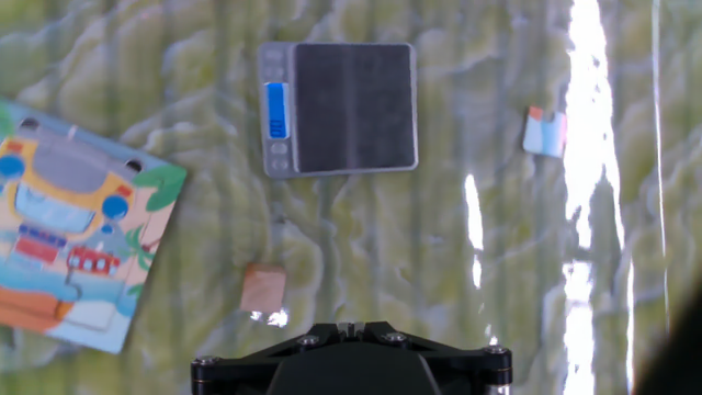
Prompt: between the spot at (x=268, y=151) and the spot at (x=679, y=158) which is further from camera
Response: I'd go with the spot at (x=679, y=158).

Prompt: What's the depth to the spot at (x=56, y=18)?
Response: The spot at (x=56, y=18) sits about 14.4 inches away.

Prompt: camera to the spot at (x=211, y=183) distance pls
Response: It's about 15.6 inches away.

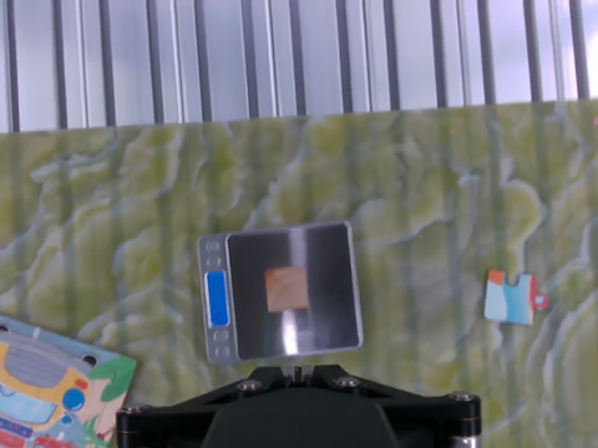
Prompt: What's the depth to the spot at (x=356, y=100)?
Response: The spot at (x=356, y=100) sits about 19.1 inches away.

Prompt: camera to the spot at (x=592, y=203) distance pls
Response: It's about 18.9 inches away.

